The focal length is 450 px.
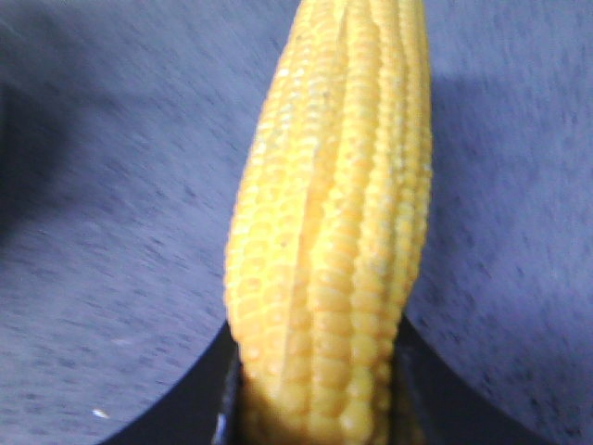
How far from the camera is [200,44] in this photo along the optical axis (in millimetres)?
277

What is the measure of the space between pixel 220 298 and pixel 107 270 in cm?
5.7

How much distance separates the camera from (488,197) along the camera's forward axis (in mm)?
197

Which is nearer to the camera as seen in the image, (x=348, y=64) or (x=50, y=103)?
(x=348, y=64)

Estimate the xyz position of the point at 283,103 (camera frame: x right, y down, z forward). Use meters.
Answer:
(-0.004, -0.024, 0.099)

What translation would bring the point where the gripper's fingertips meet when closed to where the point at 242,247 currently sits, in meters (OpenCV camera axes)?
(-0.012, -0.025, -0.027)

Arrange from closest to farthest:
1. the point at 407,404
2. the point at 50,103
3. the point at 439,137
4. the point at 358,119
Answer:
the point at 407,404
the point at 358,119
the point at 439,137
the point at 50,103

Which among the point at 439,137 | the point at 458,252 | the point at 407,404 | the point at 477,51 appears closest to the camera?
the point at 407,404

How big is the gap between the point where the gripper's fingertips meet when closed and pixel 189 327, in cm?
8.6

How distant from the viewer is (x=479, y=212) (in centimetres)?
19.4

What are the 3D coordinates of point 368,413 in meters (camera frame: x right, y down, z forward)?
(0.011, 0.032, 0.072)

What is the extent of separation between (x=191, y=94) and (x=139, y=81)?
0.037 m

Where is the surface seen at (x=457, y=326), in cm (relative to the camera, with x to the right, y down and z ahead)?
(6.0, 4.3, 17.4)

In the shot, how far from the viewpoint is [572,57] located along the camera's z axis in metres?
0.227

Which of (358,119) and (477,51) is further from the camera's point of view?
(477,51)

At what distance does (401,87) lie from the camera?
0.097 m

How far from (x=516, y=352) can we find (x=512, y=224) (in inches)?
2.05

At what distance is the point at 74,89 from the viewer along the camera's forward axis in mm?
273

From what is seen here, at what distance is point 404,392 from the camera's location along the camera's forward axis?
2.88 inches

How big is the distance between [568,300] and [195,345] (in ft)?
0.475

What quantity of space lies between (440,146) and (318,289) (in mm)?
155

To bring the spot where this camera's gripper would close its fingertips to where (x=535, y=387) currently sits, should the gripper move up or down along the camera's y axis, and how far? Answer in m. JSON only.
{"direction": "down", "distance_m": 0.029}

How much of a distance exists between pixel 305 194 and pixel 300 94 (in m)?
0.025

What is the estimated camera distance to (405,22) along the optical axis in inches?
4.17

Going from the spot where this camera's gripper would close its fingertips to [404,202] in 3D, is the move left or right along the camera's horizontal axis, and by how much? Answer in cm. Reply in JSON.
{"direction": "right", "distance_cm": 2.0}

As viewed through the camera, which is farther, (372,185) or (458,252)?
(458,252)

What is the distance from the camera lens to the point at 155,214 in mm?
219
